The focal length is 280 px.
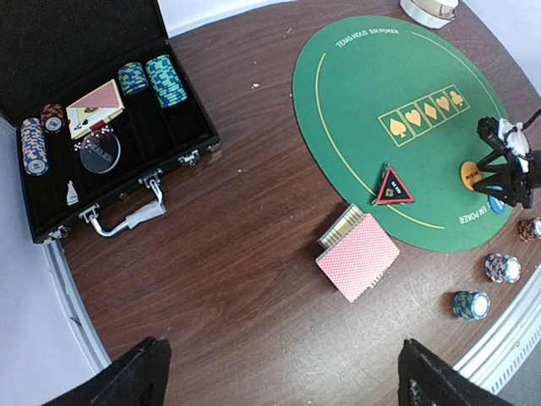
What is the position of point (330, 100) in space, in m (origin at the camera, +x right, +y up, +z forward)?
(0.079, 0.169, 0.406)

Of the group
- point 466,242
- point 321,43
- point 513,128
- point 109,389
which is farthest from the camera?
point 321,43

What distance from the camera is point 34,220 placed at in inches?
11.50

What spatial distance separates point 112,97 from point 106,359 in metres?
0.37

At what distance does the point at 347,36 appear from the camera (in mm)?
447

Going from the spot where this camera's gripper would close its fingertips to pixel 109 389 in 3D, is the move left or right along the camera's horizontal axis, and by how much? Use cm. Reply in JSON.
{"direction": "left", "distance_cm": 4.7}

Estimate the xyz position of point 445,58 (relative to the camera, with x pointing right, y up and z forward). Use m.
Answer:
(0.351, 0.322, 0.470)

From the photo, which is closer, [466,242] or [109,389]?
[109,389]

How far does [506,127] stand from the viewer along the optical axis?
0.975 ft

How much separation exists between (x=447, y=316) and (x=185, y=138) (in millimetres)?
451

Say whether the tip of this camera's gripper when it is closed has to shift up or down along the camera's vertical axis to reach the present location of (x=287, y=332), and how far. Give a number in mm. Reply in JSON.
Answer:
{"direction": "down", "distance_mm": 96}

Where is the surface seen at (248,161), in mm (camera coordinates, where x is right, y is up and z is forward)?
(-39, 66, 372)

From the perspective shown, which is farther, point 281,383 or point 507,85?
point 507,85

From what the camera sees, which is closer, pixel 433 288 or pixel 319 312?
pixel 319 312

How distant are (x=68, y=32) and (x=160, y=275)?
0.36 meters

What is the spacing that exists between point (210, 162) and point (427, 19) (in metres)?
0.56

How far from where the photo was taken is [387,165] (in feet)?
1.28

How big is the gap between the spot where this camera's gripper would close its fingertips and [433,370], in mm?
52

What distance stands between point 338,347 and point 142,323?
25.1 cm

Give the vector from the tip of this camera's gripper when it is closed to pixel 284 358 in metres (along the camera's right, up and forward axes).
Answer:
(0.007, -0.128, 0.228)

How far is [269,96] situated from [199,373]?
0.39 meters

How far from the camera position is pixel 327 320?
33.7 centimetres

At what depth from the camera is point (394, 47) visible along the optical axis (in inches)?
17.91

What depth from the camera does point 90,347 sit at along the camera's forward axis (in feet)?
1.05

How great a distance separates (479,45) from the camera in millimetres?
512

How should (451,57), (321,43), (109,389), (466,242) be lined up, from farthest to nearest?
(451,57), (321,43), (466,242), (109,389)

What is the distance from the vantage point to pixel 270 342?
1.063 feet
